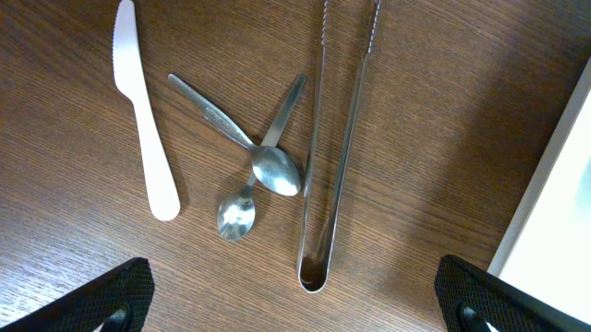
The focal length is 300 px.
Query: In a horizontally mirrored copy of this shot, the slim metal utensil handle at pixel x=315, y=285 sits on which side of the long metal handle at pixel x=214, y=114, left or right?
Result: left
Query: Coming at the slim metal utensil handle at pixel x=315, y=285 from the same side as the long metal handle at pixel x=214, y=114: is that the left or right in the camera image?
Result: left
